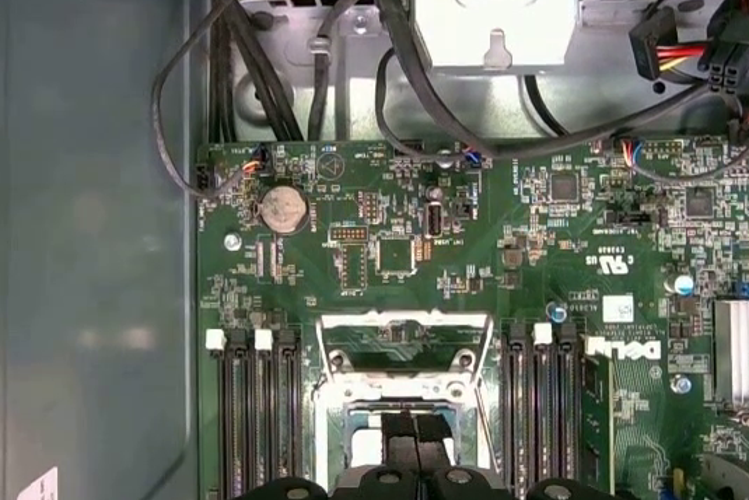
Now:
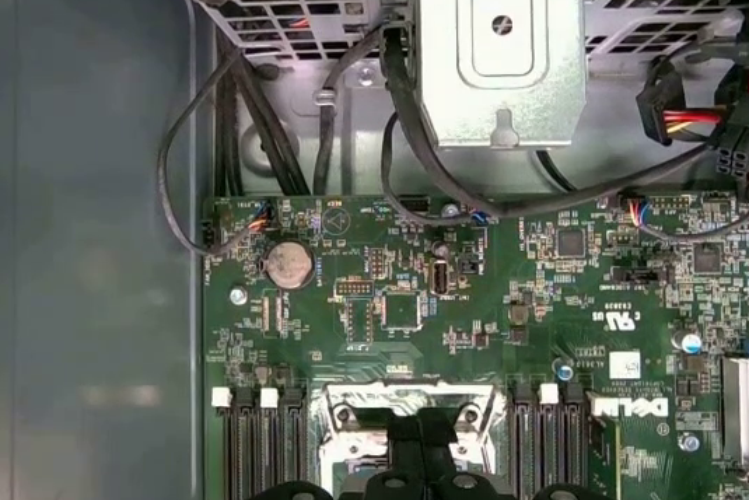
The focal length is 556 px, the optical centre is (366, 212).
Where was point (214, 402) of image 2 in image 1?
[208, 345]
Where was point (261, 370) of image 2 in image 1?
[255, 315]
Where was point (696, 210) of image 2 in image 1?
[689, 155]
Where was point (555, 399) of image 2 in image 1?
[548, 340]
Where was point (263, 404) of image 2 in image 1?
[258, 346]
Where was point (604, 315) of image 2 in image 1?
[597, 259]
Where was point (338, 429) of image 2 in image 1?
[332, 371]
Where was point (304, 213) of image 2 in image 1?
[298, 159]
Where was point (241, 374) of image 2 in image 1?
[235, 320]
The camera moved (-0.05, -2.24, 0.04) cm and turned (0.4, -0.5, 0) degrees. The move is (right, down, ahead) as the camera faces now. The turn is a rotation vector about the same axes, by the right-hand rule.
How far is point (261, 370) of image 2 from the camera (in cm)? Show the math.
Same point in image 1: (255, 315)
Lens distortion: small
Without the rotation = (255, 315) rotated by (-0.4, 0.5, 0) degrees = (260, 319)
Shift in y = 319 - 370 = -51 px
Pixels from centre = 319 - 212 = 107 px
Depth = (focal length * move down - pixels from centre * move ahead) / shift = (556 * (-2.24) - 107 * 0.04) / (-51) = (-1245.44 - 4.28) / (-51) = -1249.72 / (-51) = 24.5 cm
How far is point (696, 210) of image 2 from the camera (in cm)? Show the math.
Same point in image 1: (689, 155)
Lens distortion: small
Without the rotation = (689, 155) rotated by (-0.4, 0.5, 0) degrees = (695, 159)
Shift in y = 159 - 210 = -51 px
Pixels from centre = 159 - 212 = -53 px
Depth = (focal length * move down - pixels from centre * move ahead) / shift = (556 * (-2.24) - (-53) * 0.04) / (-51) = (-1245.44 - (-2.12)) / (-51) = -1243.32 / (-51) = 24.4 cm
